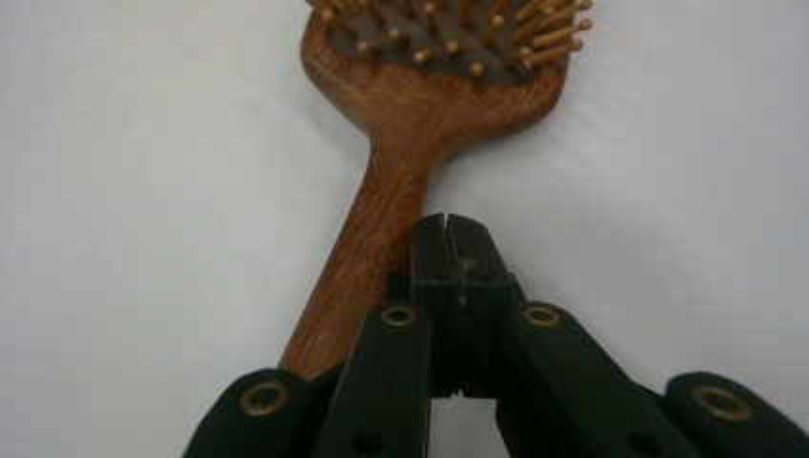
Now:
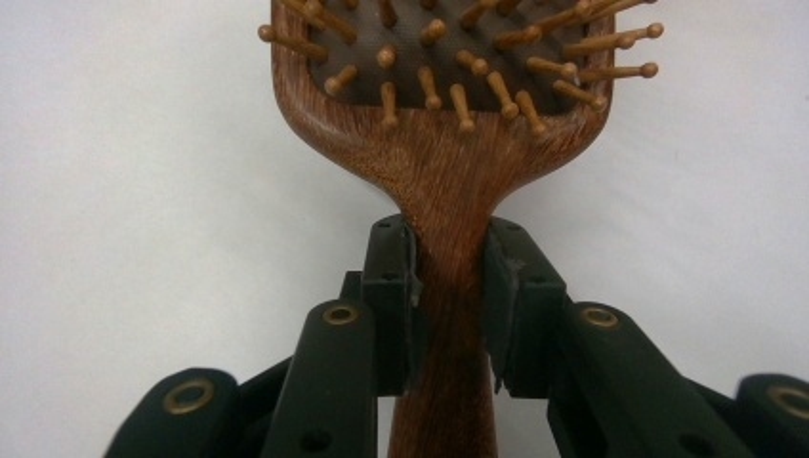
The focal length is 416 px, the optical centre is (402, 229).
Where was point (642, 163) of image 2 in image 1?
[613, 60]
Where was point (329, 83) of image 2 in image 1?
moved
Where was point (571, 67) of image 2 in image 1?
moved
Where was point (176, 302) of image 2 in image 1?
[77, 119]
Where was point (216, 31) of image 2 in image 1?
out of view
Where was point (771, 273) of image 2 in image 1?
[739, 190]
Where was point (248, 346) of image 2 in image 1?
[136, 170]
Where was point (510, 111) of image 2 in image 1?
moved
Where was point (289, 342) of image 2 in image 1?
[178, 173]
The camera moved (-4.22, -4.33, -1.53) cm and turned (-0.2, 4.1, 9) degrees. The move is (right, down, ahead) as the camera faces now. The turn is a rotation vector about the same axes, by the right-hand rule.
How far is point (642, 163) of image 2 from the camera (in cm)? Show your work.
In image 1: (613, 60)
Lens distortion: small
With the camera's turn undone = (613, 60) rotated by (0.2, -4.1, -9) degrees = (549, 36)
Parallax in y = 36 - 163 = -127 px
Pixels from centre = 36 - 229 = -193 px
Depth = (focal length * move down - pixels from centre * move ahead) / parallax = (416 * (-4.33) - (-193) * (-1.53)) / (-127) = (-1801.28 - 295.29) / (-127) = -2096.57 / (-127) = 16.5 cm
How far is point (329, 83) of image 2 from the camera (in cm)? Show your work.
In image 1: it moved, so can't triangulate
Depth by eye: about 7.8 cm
